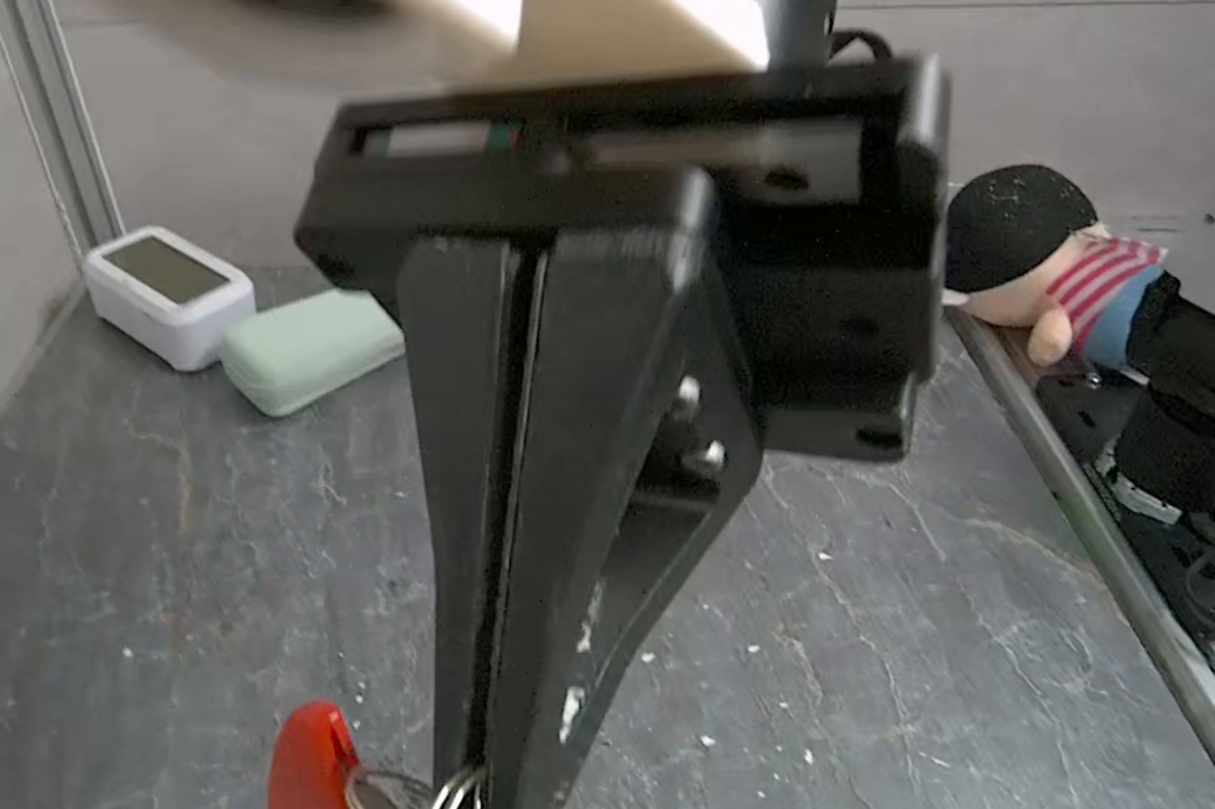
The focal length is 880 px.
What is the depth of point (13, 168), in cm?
68.2
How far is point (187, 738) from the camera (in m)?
0.44
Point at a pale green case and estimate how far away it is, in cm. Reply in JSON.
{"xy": [287, 358], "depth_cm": 60.1}
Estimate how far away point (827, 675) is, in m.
0.45
